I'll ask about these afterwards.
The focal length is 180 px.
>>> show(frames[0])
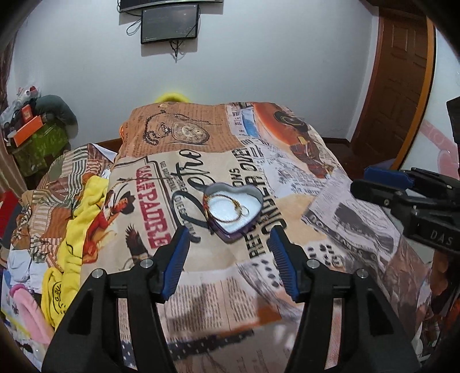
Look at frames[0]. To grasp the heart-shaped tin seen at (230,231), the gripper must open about 87 mm.
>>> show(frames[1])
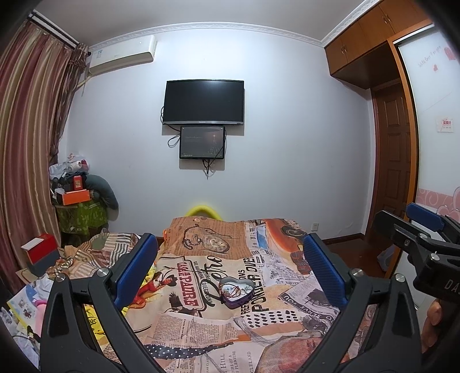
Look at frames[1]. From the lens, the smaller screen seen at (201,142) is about 1487 mm away.
